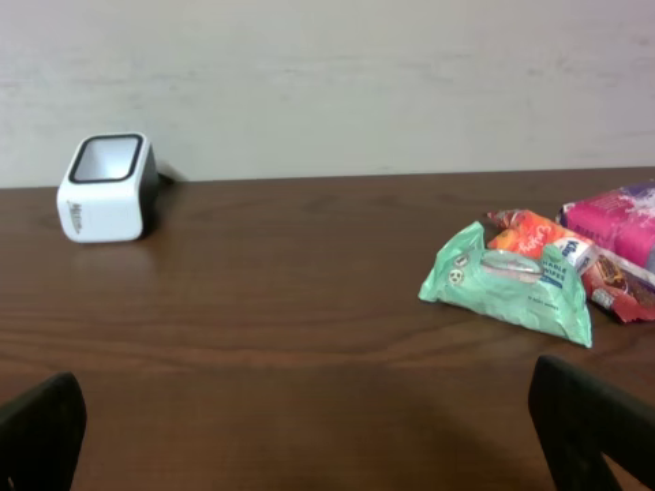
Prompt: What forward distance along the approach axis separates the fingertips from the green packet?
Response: 22.0 cm

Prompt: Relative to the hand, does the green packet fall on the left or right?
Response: right

